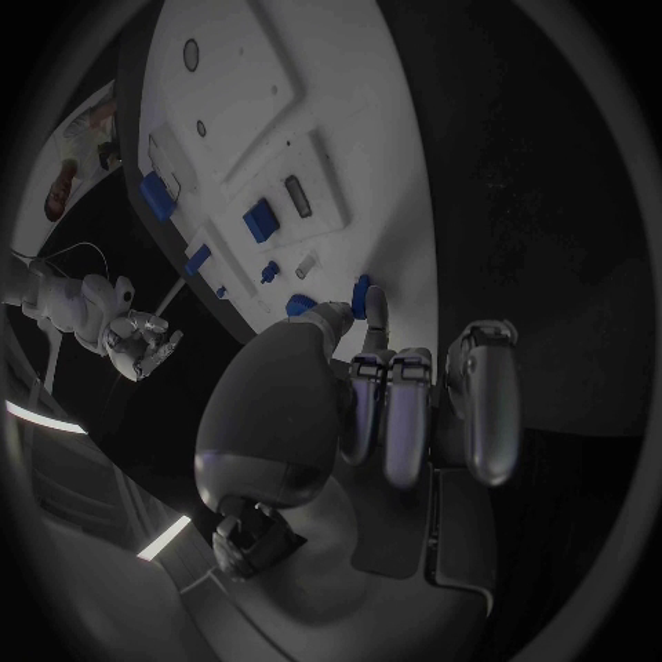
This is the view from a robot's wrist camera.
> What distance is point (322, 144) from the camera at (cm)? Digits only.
8.6
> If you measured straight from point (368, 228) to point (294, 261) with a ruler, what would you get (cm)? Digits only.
8.7
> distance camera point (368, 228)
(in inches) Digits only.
4.5
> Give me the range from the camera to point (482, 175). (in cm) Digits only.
6.2
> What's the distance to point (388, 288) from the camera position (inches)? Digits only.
5.5
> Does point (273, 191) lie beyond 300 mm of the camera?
nope
